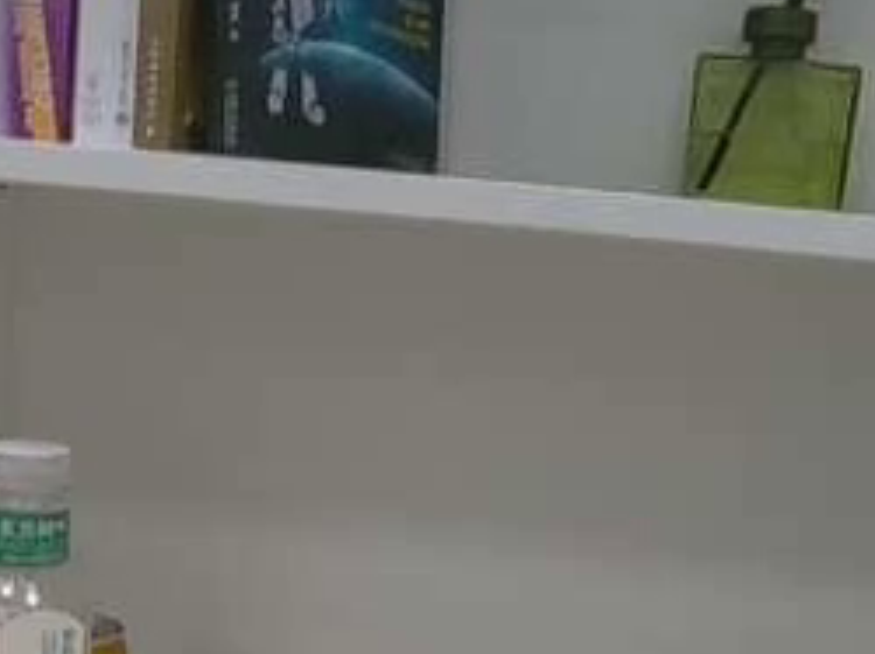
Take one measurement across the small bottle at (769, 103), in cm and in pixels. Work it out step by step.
Physical size ≈ 8.4 cm
Endpoints: (695, 94), (855, 115)
Size in pixels = √((855 - 695)² + (115 - 94)²) = 161 px
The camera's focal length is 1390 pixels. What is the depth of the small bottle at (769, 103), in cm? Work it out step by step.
Distance = focal length · physical size / size in pixels = 1390 · 8.4 / 161 = 72.5 cm
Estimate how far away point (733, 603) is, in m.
0.810
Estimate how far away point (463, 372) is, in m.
0.806
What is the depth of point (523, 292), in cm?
79.6
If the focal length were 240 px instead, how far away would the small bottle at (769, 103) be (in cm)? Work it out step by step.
Distance = focal length · physical size / size in pixels = 240 · 8.4 / 161 = 12.5 cm
